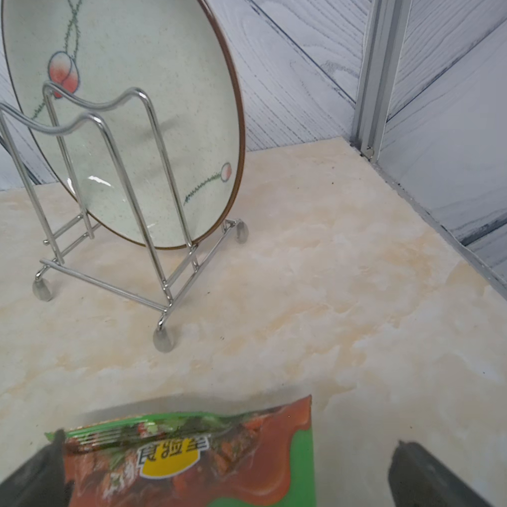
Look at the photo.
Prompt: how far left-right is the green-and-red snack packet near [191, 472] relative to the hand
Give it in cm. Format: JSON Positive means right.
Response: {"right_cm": -1.6}

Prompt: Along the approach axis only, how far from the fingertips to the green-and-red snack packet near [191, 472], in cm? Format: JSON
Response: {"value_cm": 1.8}

